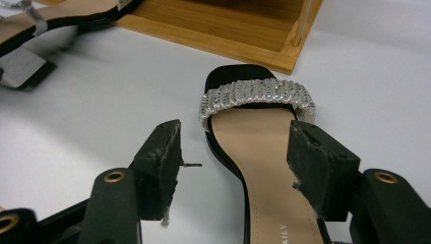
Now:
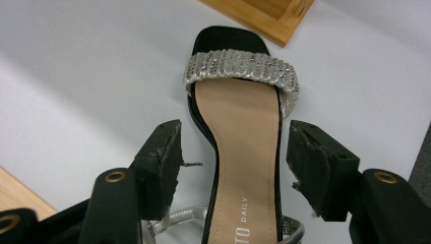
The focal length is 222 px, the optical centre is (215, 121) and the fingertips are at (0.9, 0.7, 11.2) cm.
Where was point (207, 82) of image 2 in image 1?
[223, 116]
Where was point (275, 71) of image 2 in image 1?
[287, 90]
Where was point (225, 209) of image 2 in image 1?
[262, 241]
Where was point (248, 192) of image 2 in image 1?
[285, 217]
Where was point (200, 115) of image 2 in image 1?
[220, 148]
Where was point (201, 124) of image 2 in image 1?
[223, 157]
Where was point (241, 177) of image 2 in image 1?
[274, 202]
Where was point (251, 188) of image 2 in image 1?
[287, 213]
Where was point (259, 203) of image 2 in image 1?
[301, 229]
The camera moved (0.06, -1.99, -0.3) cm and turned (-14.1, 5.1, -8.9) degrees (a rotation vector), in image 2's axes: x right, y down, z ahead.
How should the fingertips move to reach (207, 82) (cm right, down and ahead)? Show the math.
Same point in image 1: (223, 116)
Lens distortion: small
Without the rotation = (223, 116) rotated by (14.1, -5.1, 8.9) degrees = (208, 60)
Disparity in y = 60 - 82 = -22 px
Pixels from centre = 60 - 121 = -61 px
Depth = (focal length · move down - pixels from centre · move ahead) / disparity = (222 · (-1.99) - (-61) · (-0.3)) / (-22) = (-441.78 - 18.3) / (-22) = -460.08 / (-22) = 20.9 cm
Right of the camera = (x - centre x) · depth / focal length = (207 - 215) · 20.9 / 222 = -0.8 cm
Down from the camera = (y - centre y) · depth / focal length = (82 - 121) · 20.9 / 222 = -3.7 cm
Offset = (right, down, depth) - fingertips = (-0.8, -3.7, 20.9) - (0.9, 0.7, 11.2) = (-1.7, -4.4, 9.7) cm
Would the fingertips close on that exact spot? no
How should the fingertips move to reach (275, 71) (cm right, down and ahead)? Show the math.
Same point in image 1: (287, 90)
Lens distortion: small
Without the rotation = (287, 90) rotated by (14.1, -5.1, 8.9) degrees = (278, 44)
Disparity in y = 44 - 71 = -27 px
Pixels from centre = 44 - 121 = -77 px
Depth = (focal length · move down - pixels from centre · move ahead) / disparity = (222 · (-1.99) - (-77) · (-0.3)) / (-27) = (-441.78 - 23.1) / (-27) = -464.88 / (-27) = 17.2 cm
Right of the camera = (x - centre x) · depth / focal length = (275 - 215) · 17.2 / 222 = 4.6 cm
Down from the camera = (y - centre y) · depth / focal length = (71 - 121) · 17.2 / 222 = -3.9 cm
Offset = (right, down, depth) - fingertips = (4.6, -3.9, 17.2) - (0.9, 0.7, 11.2) = (3.7, -4.6, 6.0) cm
Would the fingertips close on that exact spot? no
